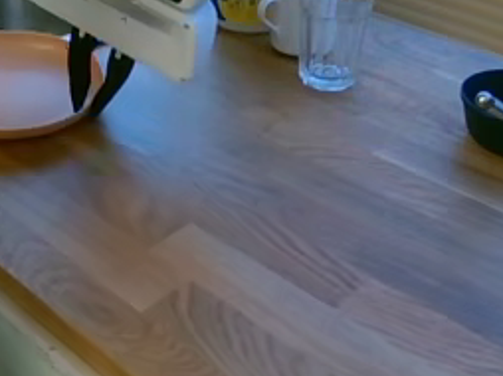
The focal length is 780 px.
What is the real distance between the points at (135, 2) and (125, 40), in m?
0.04
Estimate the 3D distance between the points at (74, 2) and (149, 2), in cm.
8.9
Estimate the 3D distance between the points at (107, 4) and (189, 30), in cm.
8.7
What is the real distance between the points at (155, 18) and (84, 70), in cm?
10.8
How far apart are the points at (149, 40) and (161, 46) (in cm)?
1.3
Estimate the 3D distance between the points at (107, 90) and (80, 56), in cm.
4.2
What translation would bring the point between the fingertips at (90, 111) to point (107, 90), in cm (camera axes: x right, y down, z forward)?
2.2, -2.0, -3.8
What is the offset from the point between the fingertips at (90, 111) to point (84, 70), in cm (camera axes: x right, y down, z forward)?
-0.1, -3.9, -3.5
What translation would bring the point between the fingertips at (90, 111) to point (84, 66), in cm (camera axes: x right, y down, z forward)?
-0.1, -4.3, -3.7
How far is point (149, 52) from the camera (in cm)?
70.7
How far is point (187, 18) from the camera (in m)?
0.66
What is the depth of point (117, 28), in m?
0.71
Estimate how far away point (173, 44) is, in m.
0.69
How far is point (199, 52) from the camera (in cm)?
68.1
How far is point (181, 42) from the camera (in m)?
0.69
